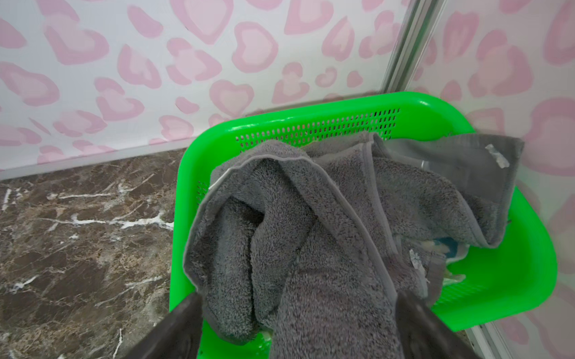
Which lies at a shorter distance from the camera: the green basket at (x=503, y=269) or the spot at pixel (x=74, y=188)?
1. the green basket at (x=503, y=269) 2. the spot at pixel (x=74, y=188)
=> 1. the green basket at (x=503, y=269)
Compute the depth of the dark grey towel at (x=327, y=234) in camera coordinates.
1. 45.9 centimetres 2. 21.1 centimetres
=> 2. 21.1 centimetres
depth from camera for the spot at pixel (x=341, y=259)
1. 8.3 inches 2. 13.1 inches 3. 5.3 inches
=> 1. 8.3 inches
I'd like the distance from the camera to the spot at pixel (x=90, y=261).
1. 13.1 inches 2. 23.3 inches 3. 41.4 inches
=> 1. 13.1 inches
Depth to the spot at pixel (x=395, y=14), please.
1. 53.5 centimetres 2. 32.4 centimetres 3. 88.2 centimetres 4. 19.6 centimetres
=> 2. 32.4 centimetres
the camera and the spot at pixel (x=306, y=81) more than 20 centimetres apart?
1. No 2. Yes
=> 2. Yes
